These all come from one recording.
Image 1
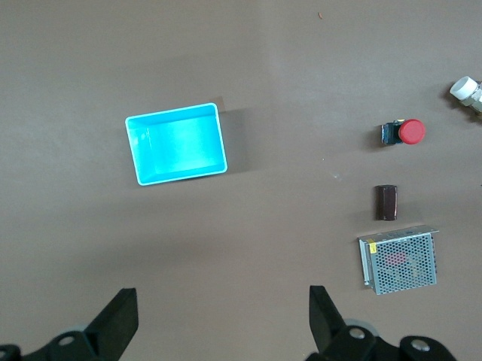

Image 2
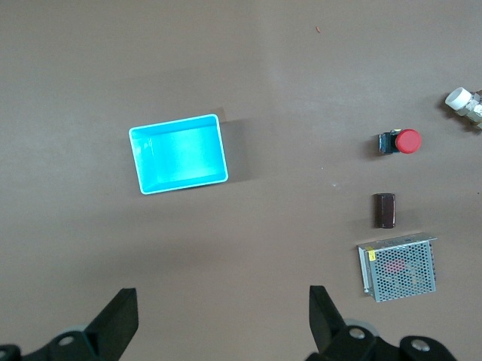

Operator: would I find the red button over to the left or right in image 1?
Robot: Right
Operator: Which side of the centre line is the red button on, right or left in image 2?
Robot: Right
